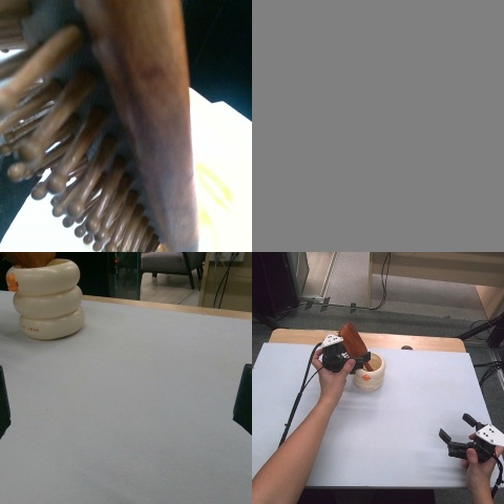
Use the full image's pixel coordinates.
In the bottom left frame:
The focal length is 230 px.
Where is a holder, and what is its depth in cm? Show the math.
Pixel: (47, 299)
Opposite edges: (41, 267), (54, 339)
Apparent size = √((54 - 41)² + (339 - 267)²) = 73 px
Real size ≈ 9.6 cm
Depth = focal length · real size / apparent size = 230 · 9.6 / 73 = 30.2 cm
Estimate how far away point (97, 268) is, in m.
1.486
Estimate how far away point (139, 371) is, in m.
0.261
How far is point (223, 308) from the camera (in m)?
1.429
